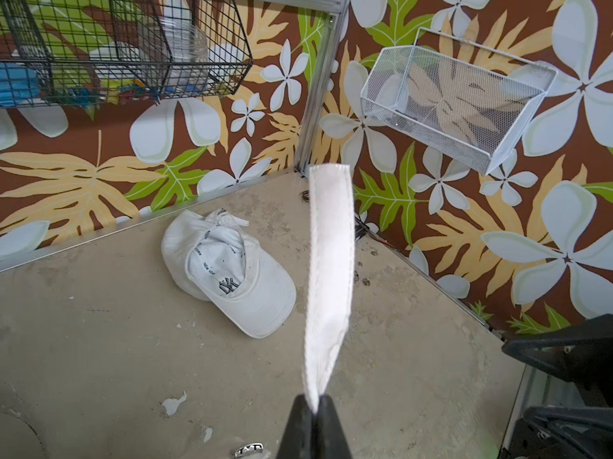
(1) Which is further off, the white strap near [332, 197] or the white cotton baseball cap near [222, 269]?
Solution: white cotton baseball cap
(2) Guess the length of the white strap near [332, 197]. In centimetres, please. Number only.
Solution: 7.2
(3) I'm curious how wide the white strap near [332, 197] is. In centimetres, please. Number only.
Solution: 1.4
(4) Can you estimate how far the white cotton baseball cap near [222, 269] is from the white strap near [332, 197] (centimetres)? Number only.
Solution: 48.8
